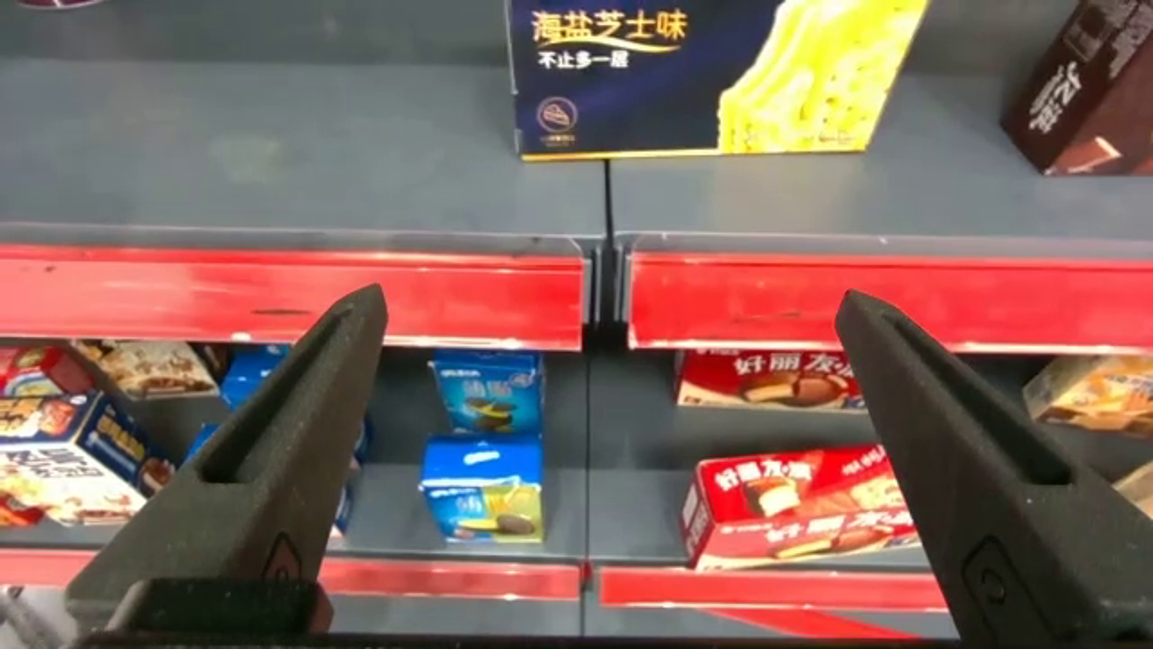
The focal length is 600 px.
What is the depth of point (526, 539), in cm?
56.1
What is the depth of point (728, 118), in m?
0.27
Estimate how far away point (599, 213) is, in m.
0.26
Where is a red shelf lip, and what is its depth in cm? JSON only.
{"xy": [714, 298], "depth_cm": 25.2}
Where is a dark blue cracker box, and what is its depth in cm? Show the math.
Position in the image: (481, 475)
Opposite edges: (420, 489), (541, 489)
Apparent size = 541 - 420 = 121 px
Real size ≈ 9.7 cm
Distance = focal length × real size / apparent size = 600 × 9.7 / 121 = 48.1 cm
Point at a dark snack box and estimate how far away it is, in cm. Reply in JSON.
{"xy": [1078, 119], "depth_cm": 24.9}
